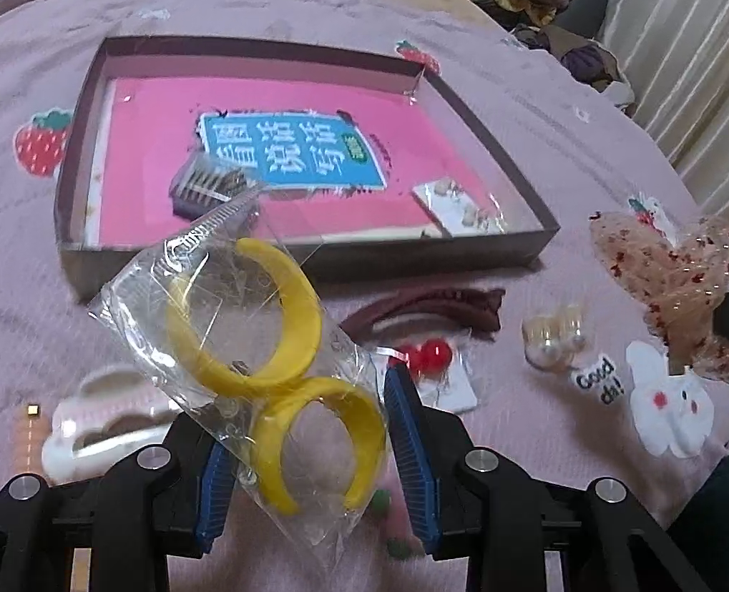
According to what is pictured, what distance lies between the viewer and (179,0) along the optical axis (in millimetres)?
386

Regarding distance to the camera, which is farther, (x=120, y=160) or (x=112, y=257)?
(x=120, y=160)

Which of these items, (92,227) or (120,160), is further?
(120,160)

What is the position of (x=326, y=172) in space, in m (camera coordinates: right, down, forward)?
(-0.025, -0.084, 0.291)

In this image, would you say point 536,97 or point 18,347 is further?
point 536,97

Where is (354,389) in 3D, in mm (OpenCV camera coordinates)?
(-2, 23, 109)

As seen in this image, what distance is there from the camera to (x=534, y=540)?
0.059 m

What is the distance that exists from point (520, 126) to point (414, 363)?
0.365 m

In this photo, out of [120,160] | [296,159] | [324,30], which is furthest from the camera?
[324,30]

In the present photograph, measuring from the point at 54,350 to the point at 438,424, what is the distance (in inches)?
6.54

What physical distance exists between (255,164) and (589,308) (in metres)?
0.264

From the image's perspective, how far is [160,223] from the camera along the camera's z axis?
0.715 ft

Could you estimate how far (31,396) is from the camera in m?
0.145

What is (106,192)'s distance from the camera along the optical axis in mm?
217

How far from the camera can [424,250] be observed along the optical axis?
237 millimetres

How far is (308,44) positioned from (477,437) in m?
0.332

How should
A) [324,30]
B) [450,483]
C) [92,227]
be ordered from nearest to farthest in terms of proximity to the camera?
1. [450,483]
2. [92,227]
3. [324,30]

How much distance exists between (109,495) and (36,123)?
286 millimetres

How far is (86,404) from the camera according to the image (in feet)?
0.455

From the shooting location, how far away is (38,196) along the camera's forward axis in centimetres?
19.9

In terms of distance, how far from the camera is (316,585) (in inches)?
5.81

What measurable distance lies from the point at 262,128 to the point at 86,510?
28.4 cm

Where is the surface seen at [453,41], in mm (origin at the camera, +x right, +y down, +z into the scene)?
(143, -376, 571)
